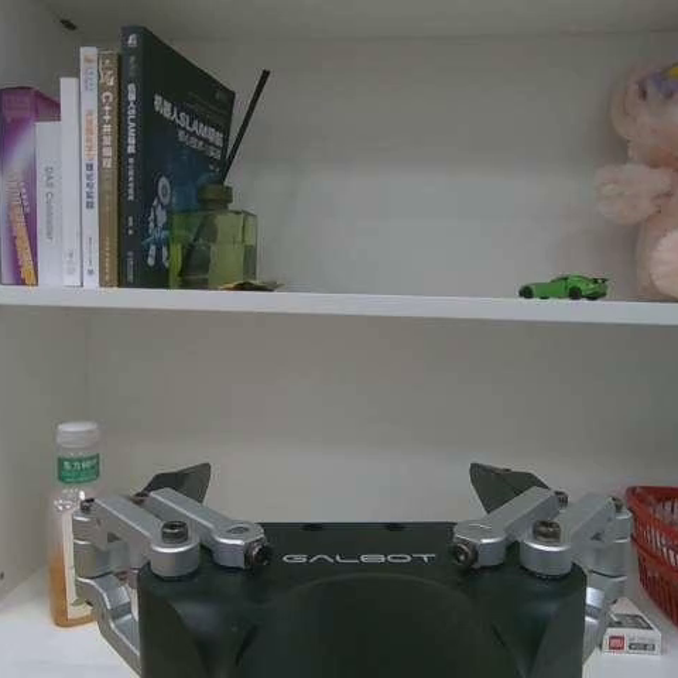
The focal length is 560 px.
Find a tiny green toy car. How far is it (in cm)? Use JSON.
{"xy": [567, 286], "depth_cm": 52.7}
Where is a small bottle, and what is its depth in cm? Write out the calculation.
Pixel: (76, 437)
Edge pixels: (66, 626), (78, 422)
Span in pixels = sqrt((78 - 66)^2 + (626 - 422)^2) = 204 px
Actual span ≈ 20.7 cm
Depth = focal length * actual span / span in pixels = 560 * 20.7 / 204 = 56.8 cm
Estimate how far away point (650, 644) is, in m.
0.543
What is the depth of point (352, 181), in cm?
71.3
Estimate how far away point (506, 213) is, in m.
0.694
